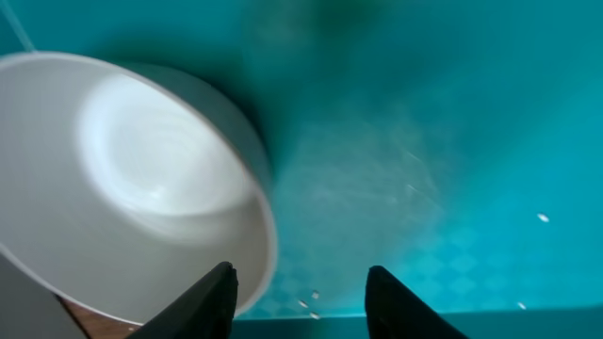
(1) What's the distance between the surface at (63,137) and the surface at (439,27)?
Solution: 16.3 cm
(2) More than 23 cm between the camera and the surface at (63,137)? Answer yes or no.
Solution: no
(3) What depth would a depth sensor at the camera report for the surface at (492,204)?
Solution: 14.4 cm
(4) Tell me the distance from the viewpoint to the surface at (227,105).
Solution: 12.9 cm
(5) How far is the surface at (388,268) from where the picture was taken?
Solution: 17.1 cm
